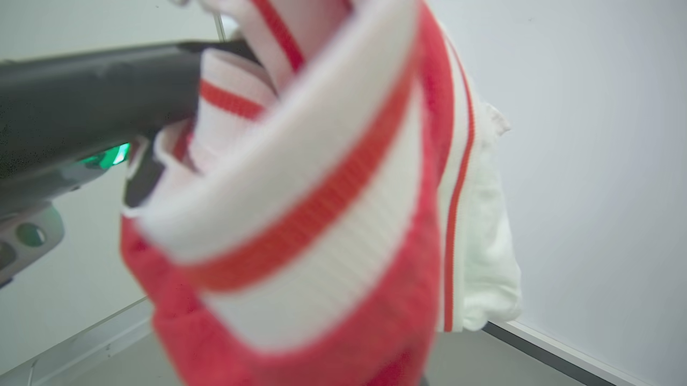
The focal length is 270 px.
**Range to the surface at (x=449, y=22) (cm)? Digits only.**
40.4

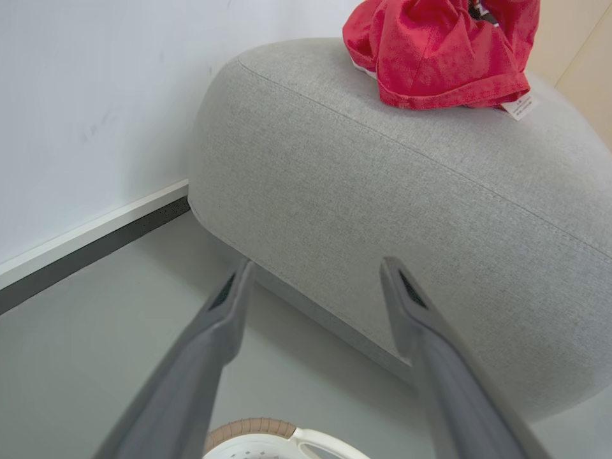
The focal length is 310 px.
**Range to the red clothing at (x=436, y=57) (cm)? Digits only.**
28.3

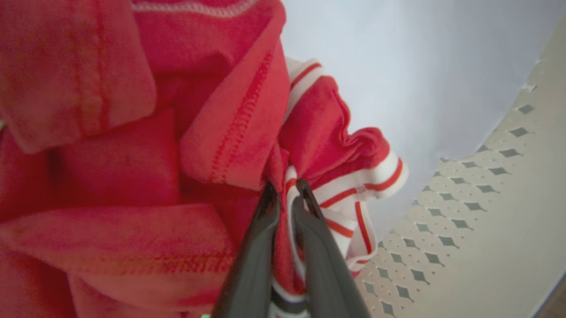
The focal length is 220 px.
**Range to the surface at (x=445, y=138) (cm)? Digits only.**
26.8

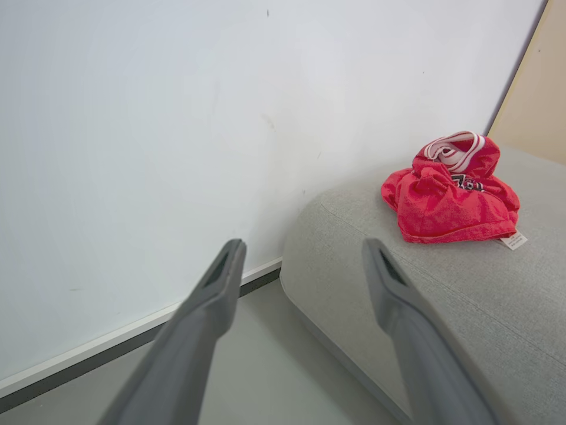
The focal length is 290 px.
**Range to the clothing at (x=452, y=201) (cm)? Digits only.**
38.9

